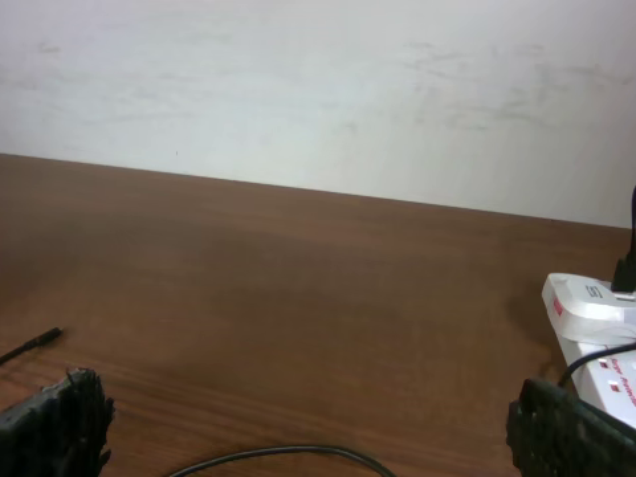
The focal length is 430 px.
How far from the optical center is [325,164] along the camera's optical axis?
0.621 meters

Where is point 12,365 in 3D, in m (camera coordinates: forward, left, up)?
(0.320, 0.231, -0.095)

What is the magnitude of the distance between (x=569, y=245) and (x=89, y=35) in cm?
70.2

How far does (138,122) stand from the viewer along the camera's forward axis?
25.55 inches

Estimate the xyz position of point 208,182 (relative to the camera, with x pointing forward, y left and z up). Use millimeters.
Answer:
(654, 166, 86)

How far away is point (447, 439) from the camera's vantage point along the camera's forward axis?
0.283 meters

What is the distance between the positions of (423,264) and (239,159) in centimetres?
32.4

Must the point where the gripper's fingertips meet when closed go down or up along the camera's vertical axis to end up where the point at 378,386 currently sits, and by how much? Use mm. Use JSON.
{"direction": "down", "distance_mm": 75}

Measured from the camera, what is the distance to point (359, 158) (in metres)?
0.605

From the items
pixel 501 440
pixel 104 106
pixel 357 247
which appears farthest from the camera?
pixel 104 106

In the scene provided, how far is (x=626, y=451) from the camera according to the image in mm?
64

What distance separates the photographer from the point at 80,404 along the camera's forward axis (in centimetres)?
8.4

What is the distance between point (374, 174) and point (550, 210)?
9.61 inches

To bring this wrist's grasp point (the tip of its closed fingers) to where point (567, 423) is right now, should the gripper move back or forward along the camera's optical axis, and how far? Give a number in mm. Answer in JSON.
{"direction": "back", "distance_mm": 18}

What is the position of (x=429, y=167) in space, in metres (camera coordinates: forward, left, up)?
(0.591, -0.154, 0.097)

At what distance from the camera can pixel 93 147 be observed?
0.686 meters

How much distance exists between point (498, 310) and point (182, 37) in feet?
1.705

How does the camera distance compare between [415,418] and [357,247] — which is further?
[357,247]

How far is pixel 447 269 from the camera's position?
0.466 meters

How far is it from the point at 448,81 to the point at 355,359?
37.5cm

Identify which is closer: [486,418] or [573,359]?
[486,418]

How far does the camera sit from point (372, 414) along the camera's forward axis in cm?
29.8

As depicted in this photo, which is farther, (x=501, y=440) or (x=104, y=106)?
(x=104, y=106)

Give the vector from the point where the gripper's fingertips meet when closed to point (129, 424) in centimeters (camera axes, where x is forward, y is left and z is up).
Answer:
(18.6, 12.4, -8.8)

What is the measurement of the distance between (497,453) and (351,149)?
0.425m

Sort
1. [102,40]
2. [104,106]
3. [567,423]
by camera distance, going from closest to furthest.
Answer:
[567,423]
[102,40]
[104,106]

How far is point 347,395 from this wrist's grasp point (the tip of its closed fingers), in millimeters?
231
